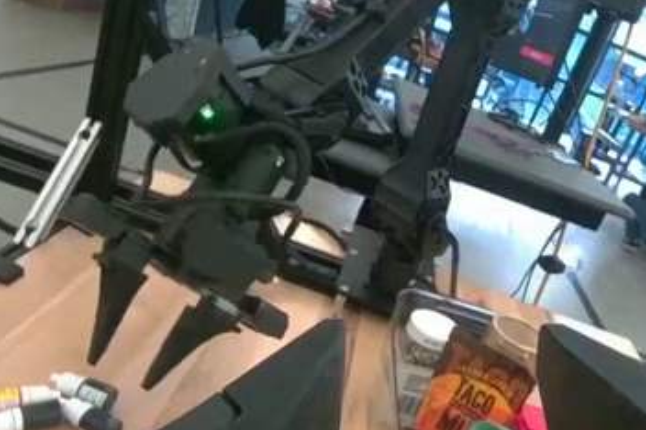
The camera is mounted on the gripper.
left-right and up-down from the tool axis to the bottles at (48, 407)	left: 25 centimetres / down: 19 centimetres
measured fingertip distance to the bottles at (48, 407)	40 centimetres
